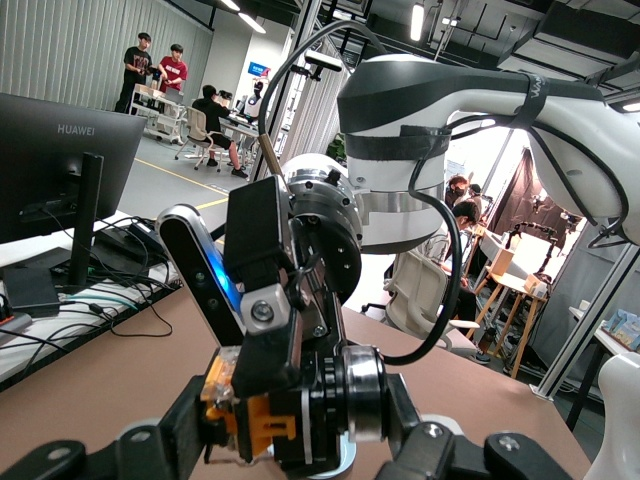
point (x=348, y=466) depth (from camera): 70.9 cm
point (x=296, y=69) depth (from camera): 116.7 cm
point (x=184, y=377) depth (from camera): 79.5 cm
point (x=140, y=348) depth (from camera): 82.9 cm
point (x=65, y=421) depth (from camera): 61.5 cm
point (x=276, y=169) depth (from camera): 27.0 cm
point (x=460, y=98) camera depth: 36.2 cm
